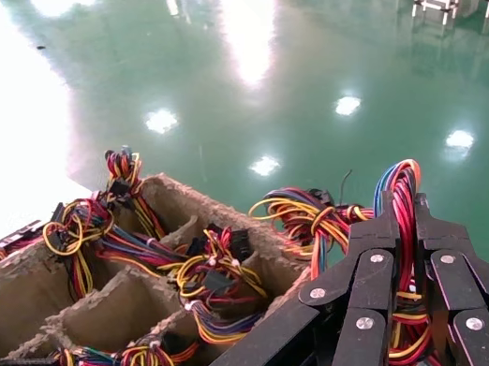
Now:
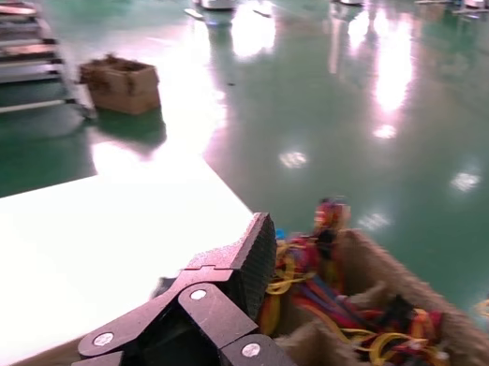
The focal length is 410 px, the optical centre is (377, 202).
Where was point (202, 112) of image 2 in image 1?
[20, 87]
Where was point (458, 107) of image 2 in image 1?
[317, 30]
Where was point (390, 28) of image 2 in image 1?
out of view
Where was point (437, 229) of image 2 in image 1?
[315, 159]
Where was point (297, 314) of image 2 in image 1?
[109, 266]
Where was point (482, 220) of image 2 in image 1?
[357, 140]
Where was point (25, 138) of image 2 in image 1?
out of view
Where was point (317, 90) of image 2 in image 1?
[158, 37]
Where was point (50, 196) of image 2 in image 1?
out of view
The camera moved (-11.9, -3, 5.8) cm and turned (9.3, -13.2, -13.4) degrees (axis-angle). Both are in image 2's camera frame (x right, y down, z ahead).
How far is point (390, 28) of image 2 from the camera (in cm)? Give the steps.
Match in image 1: out of view, so can't triangulate
Estimated depth ≈ 541.7 cm
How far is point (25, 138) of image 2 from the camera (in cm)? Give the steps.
Match in image 1: out of view, so can't triangulate
Estimated depth ≈ 240.0 cm
